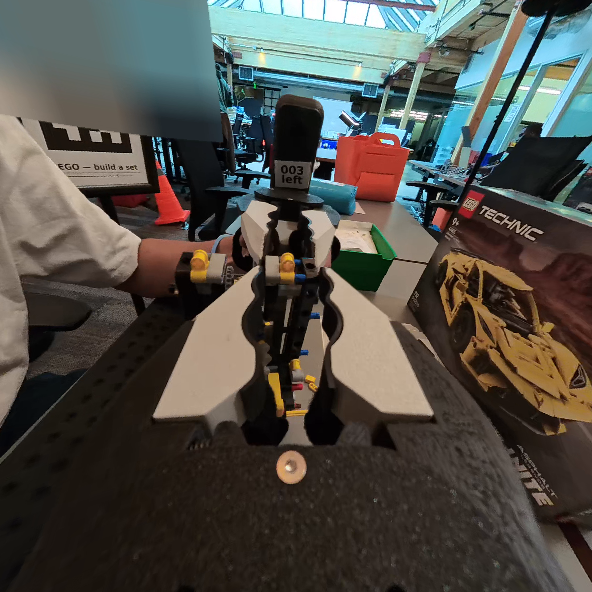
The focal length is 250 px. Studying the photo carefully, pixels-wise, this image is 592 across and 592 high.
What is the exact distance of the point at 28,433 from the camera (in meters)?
0.25

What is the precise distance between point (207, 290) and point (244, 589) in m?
0.12

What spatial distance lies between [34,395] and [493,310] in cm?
66.1

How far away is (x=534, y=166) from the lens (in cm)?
106.9

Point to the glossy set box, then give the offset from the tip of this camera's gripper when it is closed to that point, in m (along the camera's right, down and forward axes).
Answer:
[499,320], offset (0.273, 0.048, 0.179)

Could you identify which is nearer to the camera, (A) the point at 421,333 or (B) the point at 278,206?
(B) the point at 278,206

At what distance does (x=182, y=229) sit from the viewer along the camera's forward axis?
2.46m

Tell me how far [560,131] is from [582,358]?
6.16 metres

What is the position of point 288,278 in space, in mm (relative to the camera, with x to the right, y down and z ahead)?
(-4, -10, 138)

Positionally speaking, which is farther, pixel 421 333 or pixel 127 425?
pixel 421 333

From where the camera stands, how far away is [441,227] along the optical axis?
3015 mm

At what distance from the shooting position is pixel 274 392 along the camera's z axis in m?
0.15

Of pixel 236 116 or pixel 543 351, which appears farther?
pixel 236 116

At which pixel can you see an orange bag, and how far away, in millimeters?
[368,166], 1260 millimeters

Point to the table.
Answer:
(400, 256)

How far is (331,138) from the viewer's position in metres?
4.64

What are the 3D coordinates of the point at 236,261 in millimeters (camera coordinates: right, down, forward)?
(-68, -39, 286)

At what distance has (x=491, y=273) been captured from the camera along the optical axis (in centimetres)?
35.5

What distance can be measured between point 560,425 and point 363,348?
12.43 inches

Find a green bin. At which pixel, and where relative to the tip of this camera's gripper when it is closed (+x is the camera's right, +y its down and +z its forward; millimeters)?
(362,265), offset (148, -52, 402)

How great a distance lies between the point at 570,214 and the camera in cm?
27.6
